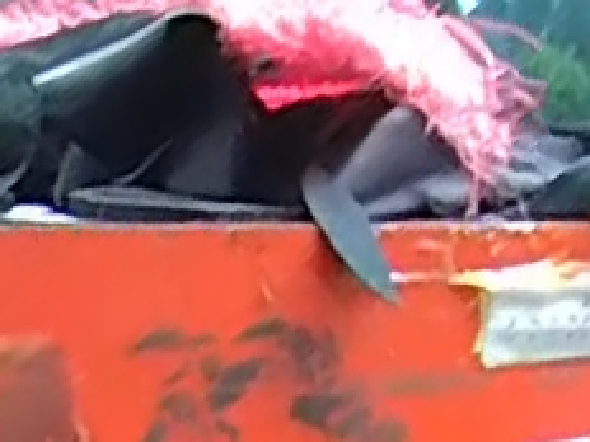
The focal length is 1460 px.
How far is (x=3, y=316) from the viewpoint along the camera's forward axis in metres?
0.539

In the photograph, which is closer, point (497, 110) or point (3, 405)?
point (3, 405)

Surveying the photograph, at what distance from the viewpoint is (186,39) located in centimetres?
65.4

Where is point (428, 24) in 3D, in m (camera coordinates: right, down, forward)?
(0.059, -0.087, 0.651)

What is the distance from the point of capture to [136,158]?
2.196ft

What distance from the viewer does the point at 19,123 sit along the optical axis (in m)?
0.611

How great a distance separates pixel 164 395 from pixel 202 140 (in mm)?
127

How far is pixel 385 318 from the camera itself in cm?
61.6

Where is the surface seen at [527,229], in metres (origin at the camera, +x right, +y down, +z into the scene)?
(0.108, 0.004, 0.681)

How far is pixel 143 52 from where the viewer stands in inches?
25.48

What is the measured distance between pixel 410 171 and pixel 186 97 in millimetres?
113

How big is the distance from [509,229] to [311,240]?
0.117m

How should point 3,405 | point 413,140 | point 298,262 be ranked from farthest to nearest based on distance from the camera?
point 413,140 → point 298,262 → point 3,405

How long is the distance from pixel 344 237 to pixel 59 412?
0.142 m

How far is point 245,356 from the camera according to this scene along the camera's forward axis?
59.7 cm

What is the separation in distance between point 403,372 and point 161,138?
15.3cm

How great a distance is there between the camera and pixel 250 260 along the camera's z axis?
0.600 metres

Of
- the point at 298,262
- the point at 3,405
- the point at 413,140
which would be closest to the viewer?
the point at 3,405

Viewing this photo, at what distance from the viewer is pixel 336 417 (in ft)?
2.095

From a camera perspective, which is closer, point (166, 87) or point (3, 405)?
point (3, 405)

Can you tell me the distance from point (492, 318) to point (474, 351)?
0.057ft

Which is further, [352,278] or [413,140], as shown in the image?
[413,140]

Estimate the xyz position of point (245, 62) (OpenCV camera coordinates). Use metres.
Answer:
(-0.022, -0.069, 0.636)
